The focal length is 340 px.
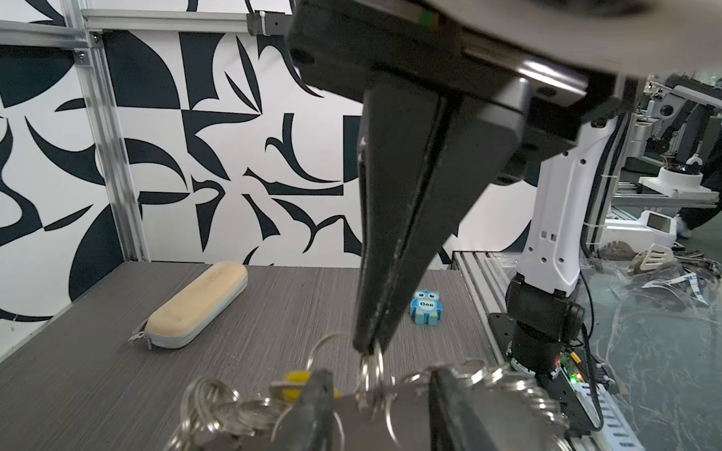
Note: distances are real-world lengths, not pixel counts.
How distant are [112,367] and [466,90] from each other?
601 mm

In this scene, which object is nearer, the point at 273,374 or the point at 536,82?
the point at 536,82

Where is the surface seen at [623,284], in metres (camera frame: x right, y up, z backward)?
(0.526, -0.109, -0.654)

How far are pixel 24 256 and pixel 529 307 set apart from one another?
77.3cm

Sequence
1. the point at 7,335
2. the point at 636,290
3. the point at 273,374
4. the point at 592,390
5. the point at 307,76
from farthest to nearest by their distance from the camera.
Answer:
the point at 636,290 > the point at 7,335 > the point at 273,374 > the point at 592,390 > the point at 307,76

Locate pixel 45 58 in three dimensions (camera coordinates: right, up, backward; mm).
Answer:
(-531, 266, -574)

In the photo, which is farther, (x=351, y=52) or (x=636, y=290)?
(x=636, y=290)

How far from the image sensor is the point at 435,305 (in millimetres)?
580

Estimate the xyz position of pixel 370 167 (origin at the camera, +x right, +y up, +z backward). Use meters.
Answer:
(0.003, 0.015, -0.093)

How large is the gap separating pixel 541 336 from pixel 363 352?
0.428 m

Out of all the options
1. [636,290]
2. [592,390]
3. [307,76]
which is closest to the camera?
[307,76]

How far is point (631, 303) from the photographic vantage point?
1.990 feet

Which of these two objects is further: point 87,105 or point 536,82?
point 87,105

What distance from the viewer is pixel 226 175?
2.404 ft

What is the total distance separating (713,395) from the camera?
0.442 meters

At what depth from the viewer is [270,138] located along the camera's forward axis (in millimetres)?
696

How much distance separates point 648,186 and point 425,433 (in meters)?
1.370

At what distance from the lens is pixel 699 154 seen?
1.021m

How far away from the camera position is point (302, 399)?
0.082 metres

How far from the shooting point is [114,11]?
599 millimetres

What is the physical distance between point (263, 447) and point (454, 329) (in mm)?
497

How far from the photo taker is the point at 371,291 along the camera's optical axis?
101mm

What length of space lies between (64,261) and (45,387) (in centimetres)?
24.9
